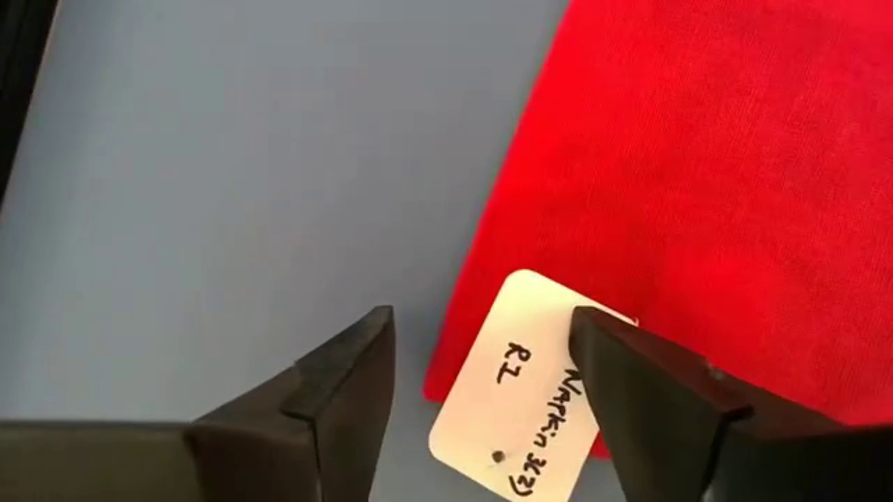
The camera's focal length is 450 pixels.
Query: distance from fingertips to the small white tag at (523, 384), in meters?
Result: The fingertips are 0.015 m from the small white tag at (523, 384).
